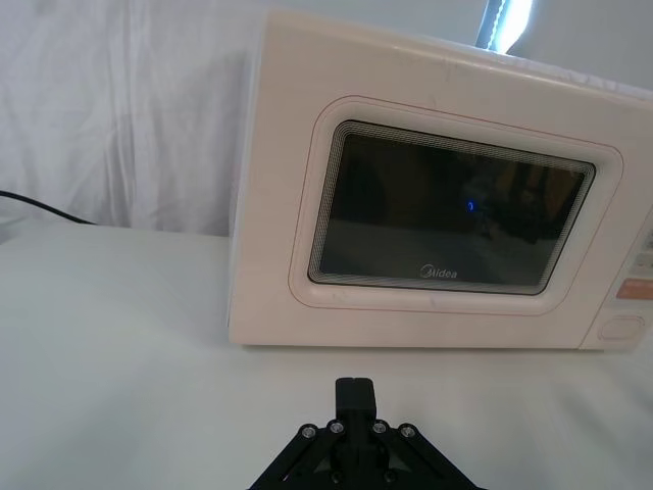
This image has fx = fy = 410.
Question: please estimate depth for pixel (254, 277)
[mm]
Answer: It's roughly 295 millimeters from the lens.

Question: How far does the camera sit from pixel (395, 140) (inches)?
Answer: Roughly 10.9 inches from the viewpoint.

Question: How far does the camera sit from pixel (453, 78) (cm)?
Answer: The camera is 26.2 centimeters from pixel (453, 78).

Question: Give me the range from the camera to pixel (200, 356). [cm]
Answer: I'd estimate 31.7 centimeters.

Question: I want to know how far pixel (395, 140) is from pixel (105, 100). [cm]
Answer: Somewhere around 42.2 centimeters.

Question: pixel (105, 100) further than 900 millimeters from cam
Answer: no

